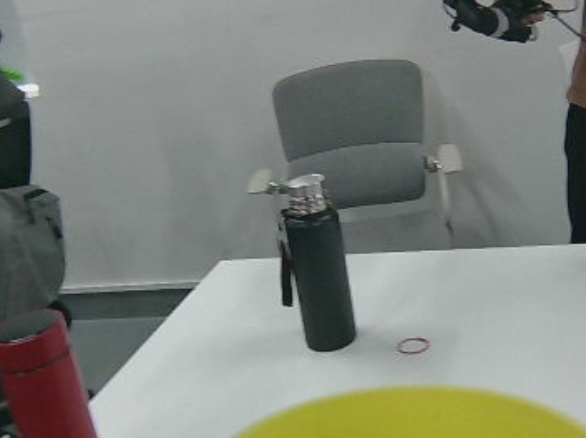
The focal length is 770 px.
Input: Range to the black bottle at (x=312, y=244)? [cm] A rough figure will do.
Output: Roughly 95 centimetres from the viewpoint.
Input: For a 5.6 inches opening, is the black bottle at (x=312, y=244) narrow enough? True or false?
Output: true
